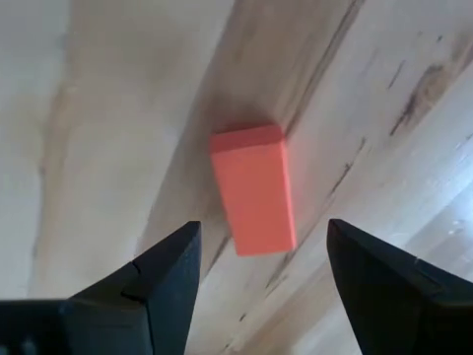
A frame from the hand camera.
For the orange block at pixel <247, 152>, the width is 0.029 m.
